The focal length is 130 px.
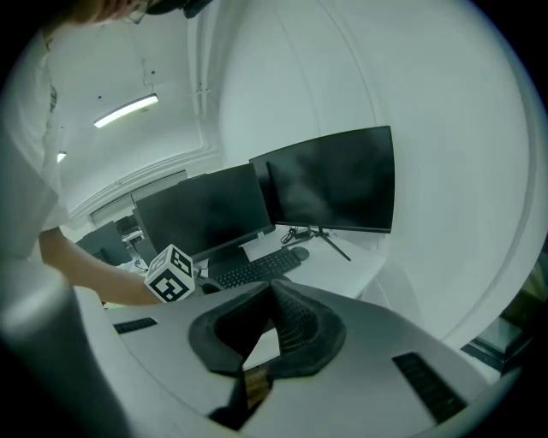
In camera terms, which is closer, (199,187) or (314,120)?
(199,187)

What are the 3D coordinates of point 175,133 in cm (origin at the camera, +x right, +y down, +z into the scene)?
(-212.2, -183.3, 210.6)

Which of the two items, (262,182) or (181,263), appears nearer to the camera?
(181,263)

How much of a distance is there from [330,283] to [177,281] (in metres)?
0.430

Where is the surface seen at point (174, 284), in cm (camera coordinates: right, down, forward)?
(-16.0, 10.8, 16.6)

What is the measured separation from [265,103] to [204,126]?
250.7 cm

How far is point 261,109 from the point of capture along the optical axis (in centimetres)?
88.1

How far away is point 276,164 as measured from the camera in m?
0.559

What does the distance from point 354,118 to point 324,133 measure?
0.165 metres

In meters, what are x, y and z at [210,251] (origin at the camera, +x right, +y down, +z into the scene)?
(-0.278, 0.152, 0.530)

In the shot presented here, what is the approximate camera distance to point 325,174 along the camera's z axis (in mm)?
449

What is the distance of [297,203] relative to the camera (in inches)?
22.54

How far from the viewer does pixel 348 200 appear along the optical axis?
43.2cm

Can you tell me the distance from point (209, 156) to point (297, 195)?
3209 mm

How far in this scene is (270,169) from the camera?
1.937 ft

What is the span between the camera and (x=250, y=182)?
1.832 feet

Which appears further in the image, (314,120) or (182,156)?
(182,156)

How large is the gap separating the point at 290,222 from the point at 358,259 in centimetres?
34.4

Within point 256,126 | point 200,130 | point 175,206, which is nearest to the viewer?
point 175,206

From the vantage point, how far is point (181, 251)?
0.747ft

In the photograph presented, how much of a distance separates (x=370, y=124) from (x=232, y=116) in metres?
1.901

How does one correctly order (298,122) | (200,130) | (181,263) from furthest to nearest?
(200,130), (298,122), (181,263)

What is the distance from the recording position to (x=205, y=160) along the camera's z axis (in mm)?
2877
